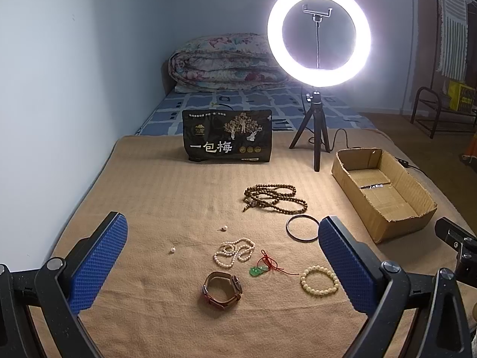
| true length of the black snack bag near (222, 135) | 23 cm |
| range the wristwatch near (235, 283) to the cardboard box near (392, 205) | 40 cm |
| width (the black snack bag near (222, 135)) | 13 cm |
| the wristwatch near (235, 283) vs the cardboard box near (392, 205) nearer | the wristwatch |
